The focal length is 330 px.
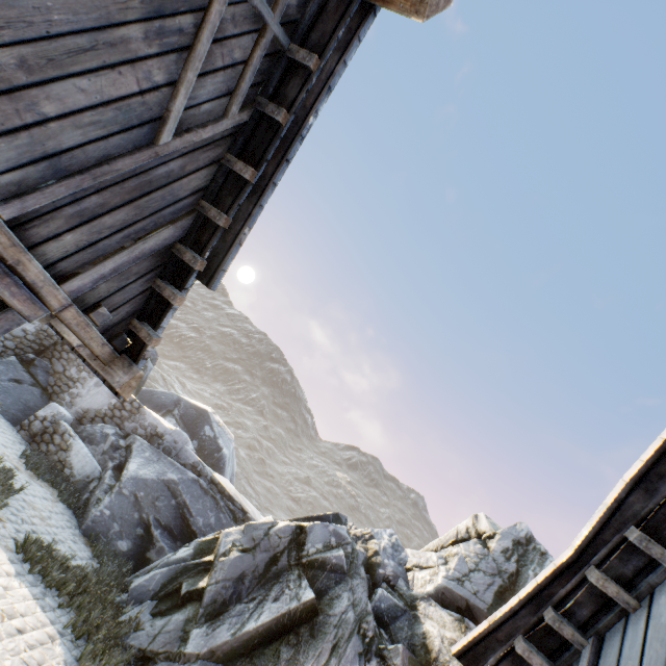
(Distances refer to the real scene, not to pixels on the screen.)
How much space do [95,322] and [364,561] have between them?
8.07 metres

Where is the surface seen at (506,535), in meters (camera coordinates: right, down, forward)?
(4.28, 5.00, 8.23)

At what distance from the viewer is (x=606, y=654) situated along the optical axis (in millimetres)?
2176

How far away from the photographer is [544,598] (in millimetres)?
2434

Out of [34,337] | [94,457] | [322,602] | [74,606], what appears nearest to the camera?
[74,606]

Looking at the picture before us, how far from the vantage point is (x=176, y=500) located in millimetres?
10031

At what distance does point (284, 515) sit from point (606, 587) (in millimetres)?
50085

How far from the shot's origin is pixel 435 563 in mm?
7684

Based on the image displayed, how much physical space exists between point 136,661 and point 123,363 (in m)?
6.42

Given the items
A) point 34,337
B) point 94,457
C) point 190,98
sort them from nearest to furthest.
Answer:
1. point 190,98
2. point 94,457
3. point 34,337

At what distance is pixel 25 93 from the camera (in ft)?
5.13

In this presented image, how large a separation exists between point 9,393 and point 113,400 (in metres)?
2.91

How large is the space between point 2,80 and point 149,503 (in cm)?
1076

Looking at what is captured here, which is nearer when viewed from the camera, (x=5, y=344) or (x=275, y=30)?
(x=275, y=30)

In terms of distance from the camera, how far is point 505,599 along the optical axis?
6.93 meters

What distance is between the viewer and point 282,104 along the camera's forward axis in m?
2.56

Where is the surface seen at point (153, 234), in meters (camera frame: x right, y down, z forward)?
(-1.35, -0.74, 2.51)

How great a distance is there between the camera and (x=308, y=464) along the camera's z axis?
79.2 meters

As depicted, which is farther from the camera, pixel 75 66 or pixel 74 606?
pixel 74 606

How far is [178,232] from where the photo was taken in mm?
2678

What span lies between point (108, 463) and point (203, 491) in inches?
121

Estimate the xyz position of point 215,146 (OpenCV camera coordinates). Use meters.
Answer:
(-0.89, -1.42, 2.53)
